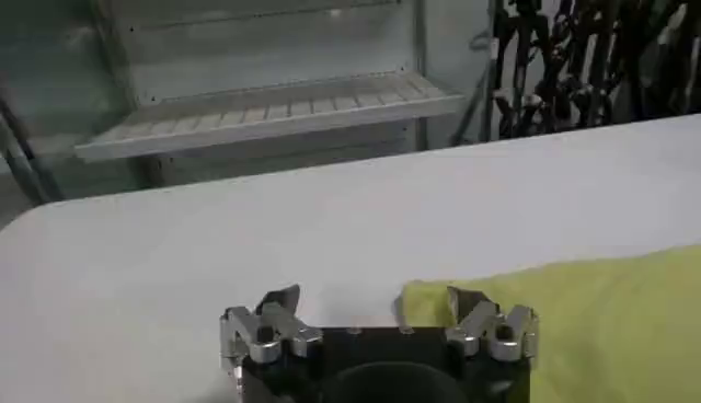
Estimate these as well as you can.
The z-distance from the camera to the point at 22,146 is 0.69 meters.
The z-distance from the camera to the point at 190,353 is 0.21 meters.
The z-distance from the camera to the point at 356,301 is 0.24 meters.
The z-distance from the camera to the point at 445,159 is 0.41 meters.
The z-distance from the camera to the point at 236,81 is 1.13 meters.
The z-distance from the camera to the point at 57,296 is 0.27 meters.
